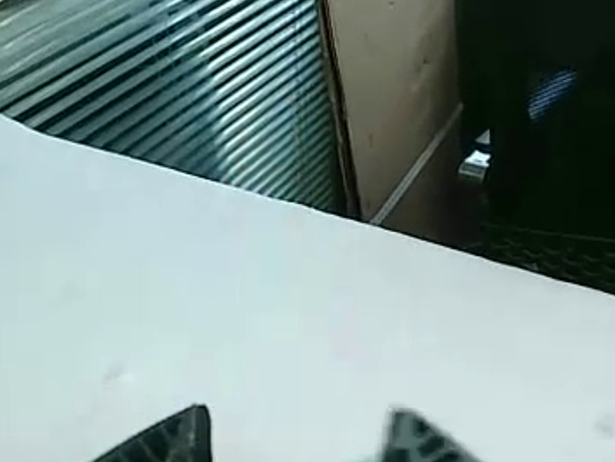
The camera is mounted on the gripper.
In three-dimensional space, how far apart are the point at (98,190) and the point at (291,243)?
(A) 17.0 cm (B) 28.8 cm
Answer:
A
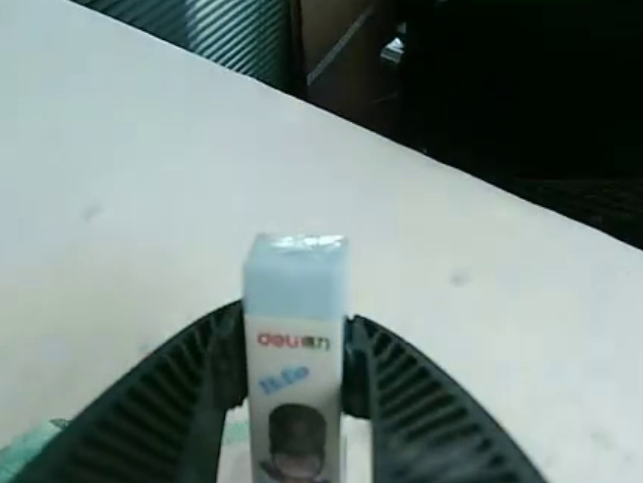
In three-dimensional space, how far apart are the point at (76,257) and the point at (320,215)?
(A) 10.9 cm (B) 18.2 cm (C) 50.5 cm (D) 30.3 cm
Answer:
B
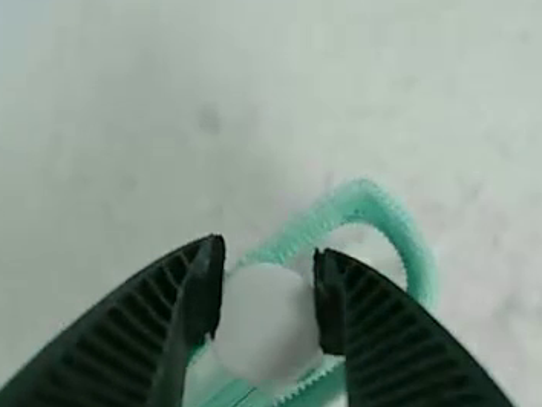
In three-dimensional space, how far apart are the point at (189,334) and the point at (352,120)?
(A) 38.7 cm (B) 24.6 cm
Answer:
B
